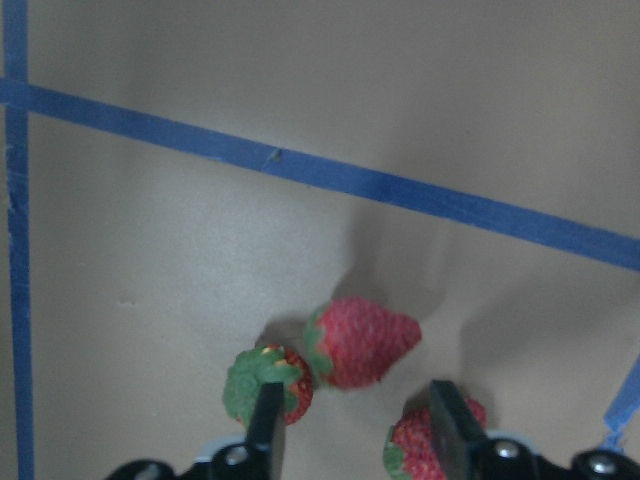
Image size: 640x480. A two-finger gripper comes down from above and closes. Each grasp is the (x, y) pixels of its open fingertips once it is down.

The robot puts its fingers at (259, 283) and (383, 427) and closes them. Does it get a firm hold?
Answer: No

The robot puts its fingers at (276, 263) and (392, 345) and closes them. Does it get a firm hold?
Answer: No

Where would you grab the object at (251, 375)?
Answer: [[231, 288], [344, 436]]

